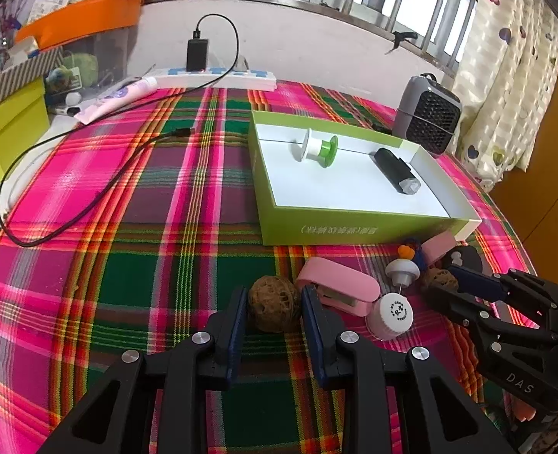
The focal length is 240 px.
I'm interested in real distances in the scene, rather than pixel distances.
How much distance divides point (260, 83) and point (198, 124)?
0.195 m

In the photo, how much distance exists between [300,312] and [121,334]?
0.324 feet

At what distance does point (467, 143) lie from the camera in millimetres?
593

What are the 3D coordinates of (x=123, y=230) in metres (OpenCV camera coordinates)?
(-0.109, 0.002, 0.141)

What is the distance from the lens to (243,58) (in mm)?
378

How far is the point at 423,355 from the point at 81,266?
18.8 centimetres

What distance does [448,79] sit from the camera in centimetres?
50.6

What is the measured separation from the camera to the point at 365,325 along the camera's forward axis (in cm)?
13.2

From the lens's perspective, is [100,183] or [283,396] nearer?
[283,396]

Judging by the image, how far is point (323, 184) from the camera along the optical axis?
21.5 centimetres

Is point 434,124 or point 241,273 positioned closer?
point 241,273

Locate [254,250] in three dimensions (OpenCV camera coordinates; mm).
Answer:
(-16, 15, 153)

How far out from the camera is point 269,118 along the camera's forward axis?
228 millimetres

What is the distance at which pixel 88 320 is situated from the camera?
95mm

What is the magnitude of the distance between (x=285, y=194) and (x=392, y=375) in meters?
0.156

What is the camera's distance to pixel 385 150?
10.12 inches

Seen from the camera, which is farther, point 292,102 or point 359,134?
point 292,102
